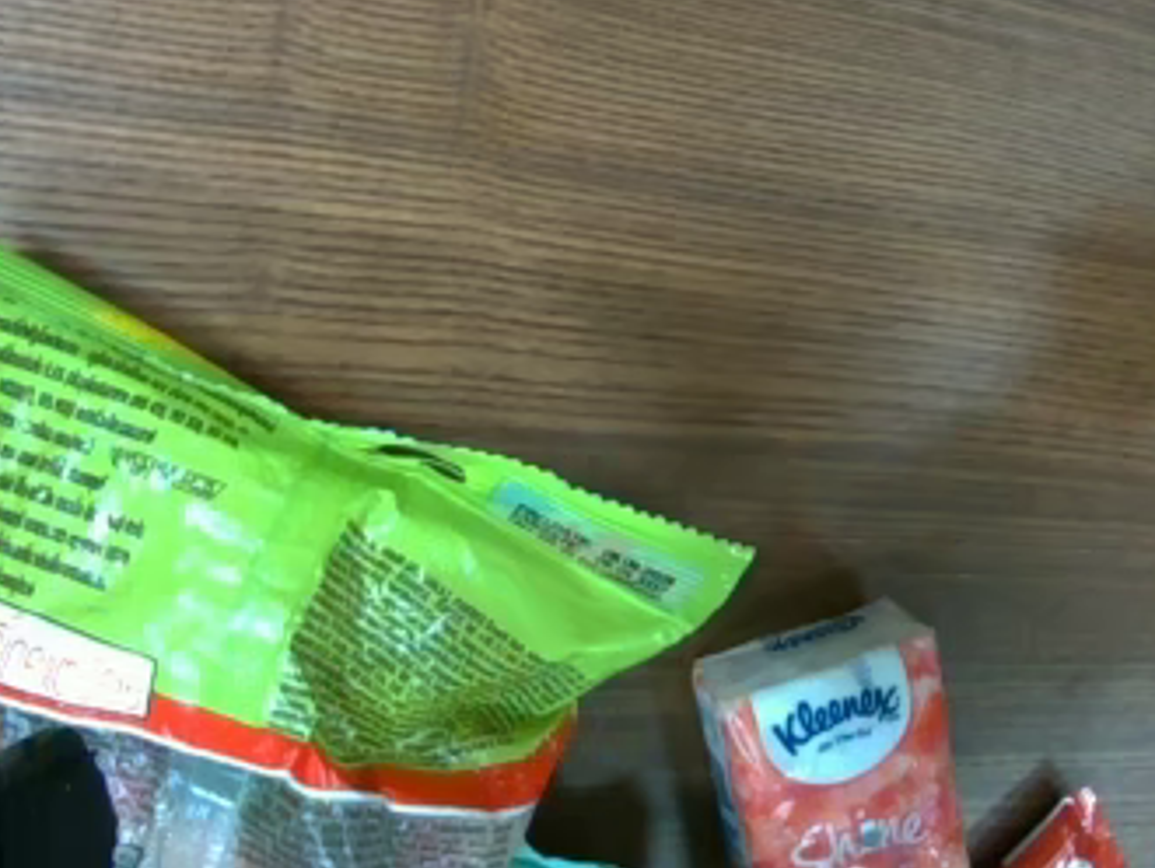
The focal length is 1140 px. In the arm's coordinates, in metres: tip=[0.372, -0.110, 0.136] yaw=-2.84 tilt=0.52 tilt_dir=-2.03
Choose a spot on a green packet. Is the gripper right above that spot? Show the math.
Green packet: at (292, 593)
Going straight down, the gripper lands at: (439, 527)
Gap right in the picture ≈ -0.025 m
Gap up in the picture ≈ -0.008 m
Picture right, in the arm's axes = (cos(yaw), sin(yaw)) = (cos(-2.84), sin(-2.84)) = (-0.955, -0.297)
Picture up, in the arm's axes = (-sin(yaw), cos(yaw)) = (0.297, -0.955)
Move = gap right × picture right + gap up × picture up = -0.025 × (-0.955, -0.297) + (-0.008) × (0.297, -0.955) = (0.021, 0.015) m
Goal = tip + move = (0.372, -0.110) + (0.021, 0.015) = (0.393, -0.095) m
Distance to move = √(0.021² + 0.015²) = 0.026 m
Lined up (within 0.02 m)? 0.026 ≥ 0.02, so no
